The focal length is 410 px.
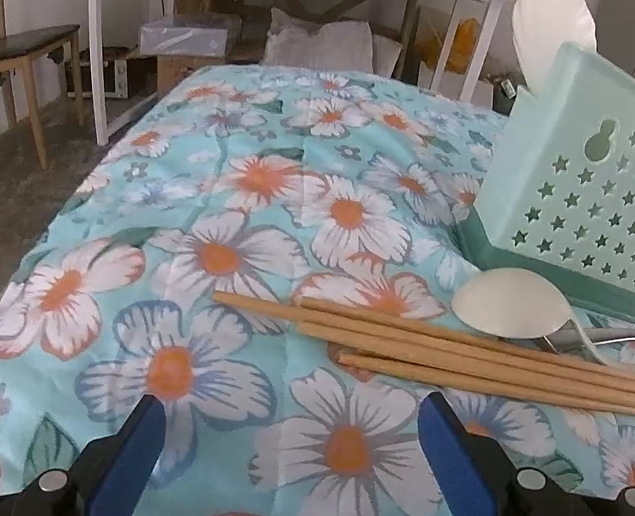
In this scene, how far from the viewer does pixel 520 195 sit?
0.628 ft

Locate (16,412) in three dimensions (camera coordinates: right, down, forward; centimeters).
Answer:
(-10.5, 5.1, 10.4)

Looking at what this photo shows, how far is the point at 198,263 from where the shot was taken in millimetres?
161

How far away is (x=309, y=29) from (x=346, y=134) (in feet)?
4.471

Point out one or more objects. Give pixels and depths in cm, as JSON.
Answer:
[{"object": "white plastic spoon", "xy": [511, 310], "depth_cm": 16.6}, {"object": "mint utensil holder", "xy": [612, 187], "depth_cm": 17.7}, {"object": "wooden chopsticks", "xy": [455, 350], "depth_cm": 15.7}, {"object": "metal utensil", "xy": [612, 339], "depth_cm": 20.4}]

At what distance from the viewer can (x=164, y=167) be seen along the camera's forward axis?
0.779 feet

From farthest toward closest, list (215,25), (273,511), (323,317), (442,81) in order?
(442,81) → (215,25) → (323,317) → (273,511)

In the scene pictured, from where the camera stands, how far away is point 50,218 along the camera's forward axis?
904 millimetres

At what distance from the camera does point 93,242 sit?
16.7 centimetres

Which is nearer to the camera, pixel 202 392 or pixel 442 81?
pixel 202 392

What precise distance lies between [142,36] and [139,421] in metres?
1.346

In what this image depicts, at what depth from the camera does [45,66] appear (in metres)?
1.356

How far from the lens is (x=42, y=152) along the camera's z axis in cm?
104.0

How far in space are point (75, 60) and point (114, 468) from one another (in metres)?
1.604

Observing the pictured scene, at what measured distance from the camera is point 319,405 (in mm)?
135

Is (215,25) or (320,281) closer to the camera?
(320,281)

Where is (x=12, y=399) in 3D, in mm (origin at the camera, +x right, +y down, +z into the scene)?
(-109, 48, 107)

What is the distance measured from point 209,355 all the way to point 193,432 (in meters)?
0.030
